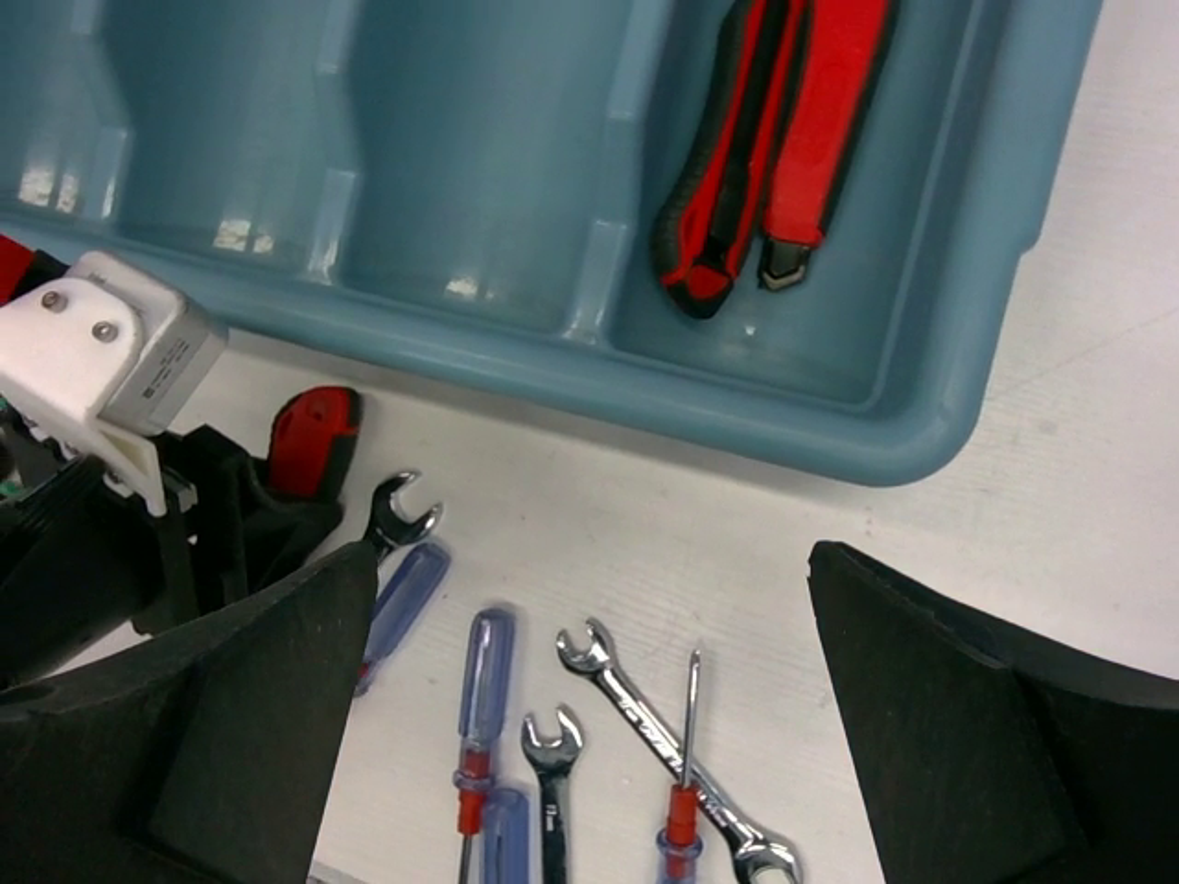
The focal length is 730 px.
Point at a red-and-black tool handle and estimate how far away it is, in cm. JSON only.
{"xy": [850, 28], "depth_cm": 28.1}
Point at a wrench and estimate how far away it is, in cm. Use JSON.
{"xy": [759, 851], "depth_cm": 31.3}
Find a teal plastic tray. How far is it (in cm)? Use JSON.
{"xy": [424, 188], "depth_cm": 32.7}
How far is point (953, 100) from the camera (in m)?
0.258
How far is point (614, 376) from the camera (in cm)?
24.0
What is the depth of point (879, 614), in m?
0.113
